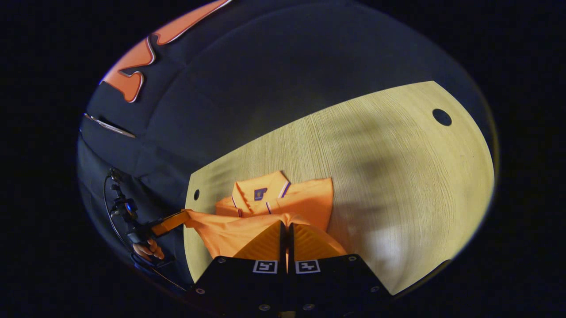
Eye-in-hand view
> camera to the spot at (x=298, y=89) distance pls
roughly 10.4 inches
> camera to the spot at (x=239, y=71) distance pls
roughly 8.0 inches
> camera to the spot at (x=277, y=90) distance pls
roughly 10.3 inches
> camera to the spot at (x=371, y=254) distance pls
roughly 5.6 inches
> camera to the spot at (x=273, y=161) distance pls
roughly 13.8 inches
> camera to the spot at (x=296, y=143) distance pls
roughly 13.3 inches
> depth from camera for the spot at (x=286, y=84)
roughly 9.7 inches
